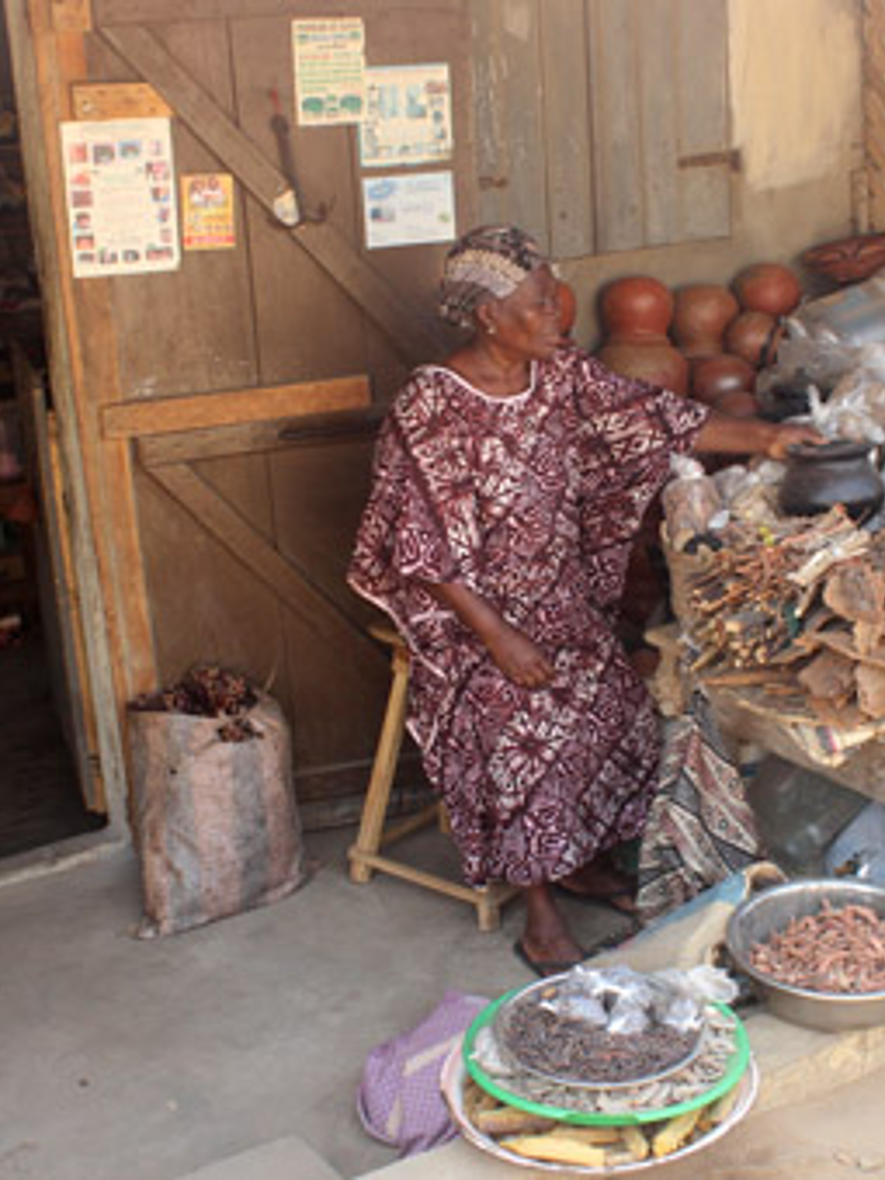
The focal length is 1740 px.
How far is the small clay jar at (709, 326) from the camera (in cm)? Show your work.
Endpoints: (703, 283), (703, 357)
Physical span ≈ 23.3 cm
Apparent span = 357 - 283 = 74 px
Distance from the camera = focal length · physical span / apparent span = 1740 · 23.3 / 74 = 547.9 cm
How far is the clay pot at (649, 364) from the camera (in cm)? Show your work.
Endpoints: (597, 352), (689, 382)
Physical span ≈ 29.1 cm
Apparent span = √((689 - 597)² + (382 - 352)²) = 97 px
Distance from the camera = focal length · physical span / apparent span = 1740 · 29.1 / 97 = 522.0 cm
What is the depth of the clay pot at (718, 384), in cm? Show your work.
Endpoints: (690, 381), (755, 381)
Physical span ≈ 19.9 cm
Apparent span = 755 - 690 = 65 px
Distance from the camera = focal length · physical span / apparent span = 1740 · 19.9 / 65 = 532.7 cm
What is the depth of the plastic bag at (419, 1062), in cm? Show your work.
Endpoints: (450, 994), (409, 1154)
Physical span ≈ 34.9 cm
Apparent span = √((450 - 409)² + (1154 - 994)²) = 165 px
Distance from the camera = focal length · physical span / apparent span = 1740 · 34.9 / 165 = 368.0 cm
